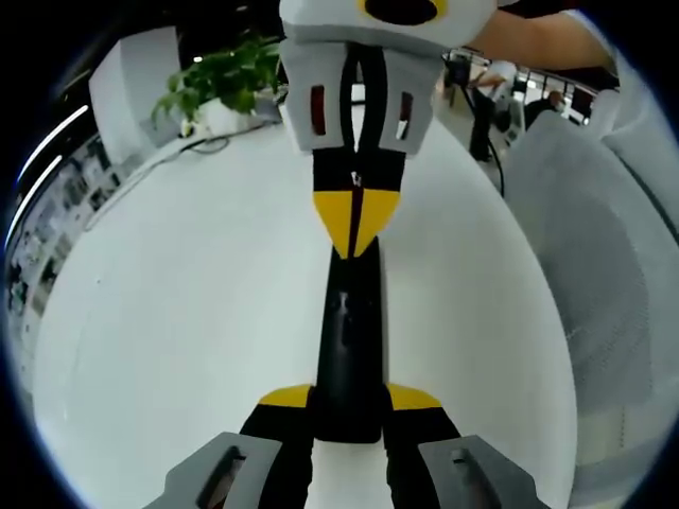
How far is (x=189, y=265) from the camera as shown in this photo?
0.194m

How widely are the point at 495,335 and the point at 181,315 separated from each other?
0.859 feet

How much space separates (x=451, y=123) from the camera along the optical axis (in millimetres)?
2127

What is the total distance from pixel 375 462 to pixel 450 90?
4190 mm

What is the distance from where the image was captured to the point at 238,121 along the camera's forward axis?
0.466m

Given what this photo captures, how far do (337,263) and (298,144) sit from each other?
9.1cm

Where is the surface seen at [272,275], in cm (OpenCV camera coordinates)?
(-6.6, 0.2, 18.1)

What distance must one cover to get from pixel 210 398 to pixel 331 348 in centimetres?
9.9

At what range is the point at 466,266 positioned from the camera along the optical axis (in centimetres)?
17.7

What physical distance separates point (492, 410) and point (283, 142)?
1.645 feet

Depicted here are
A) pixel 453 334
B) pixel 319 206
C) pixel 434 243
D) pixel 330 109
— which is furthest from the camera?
pixel 434 243

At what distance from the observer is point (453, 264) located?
0.588 ft

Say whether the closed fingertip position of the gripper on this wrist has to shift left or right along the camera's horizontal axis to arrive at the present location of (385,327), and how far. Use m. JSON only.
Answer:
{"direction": "right", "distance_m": 0.027}

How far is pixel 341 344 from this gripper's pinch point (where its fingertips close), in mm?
9

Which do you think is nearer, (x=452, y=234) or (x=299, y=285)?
(x=299, y=285)

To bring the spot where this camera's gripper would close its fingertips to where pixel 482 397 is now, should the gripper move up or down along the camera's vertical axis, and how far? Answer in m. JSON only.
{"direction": "down", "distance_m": 0.032}

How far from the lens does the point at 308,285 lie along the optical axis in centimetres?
17.3

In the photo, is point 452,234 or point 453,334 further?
point 452,234

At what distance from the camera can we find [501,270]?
17.3cm

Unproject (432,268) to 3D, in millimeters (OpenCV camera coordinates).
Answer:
(68, -3, 177)

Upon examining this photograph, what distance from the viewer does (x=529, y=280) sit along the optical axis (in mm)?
165

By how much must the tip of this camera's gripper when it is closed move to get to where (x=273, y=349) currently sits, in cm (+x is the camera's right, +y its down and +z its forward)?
(-5.1, 0.3, 1.9)

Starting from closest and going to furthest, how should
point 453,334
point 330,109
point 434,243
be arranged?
1. point 330,109
2. point 453,334
3. point 434,243

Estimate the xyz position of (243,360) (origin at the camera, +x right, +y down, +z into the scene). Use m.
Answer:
(-0.076, 0.062, 0.138)

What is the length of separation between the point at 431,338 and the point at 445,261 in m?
0.072

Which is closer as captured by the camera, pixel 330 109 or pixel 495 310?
pixel 330 109

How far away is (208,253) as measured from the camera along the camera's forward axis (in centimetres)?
20.2
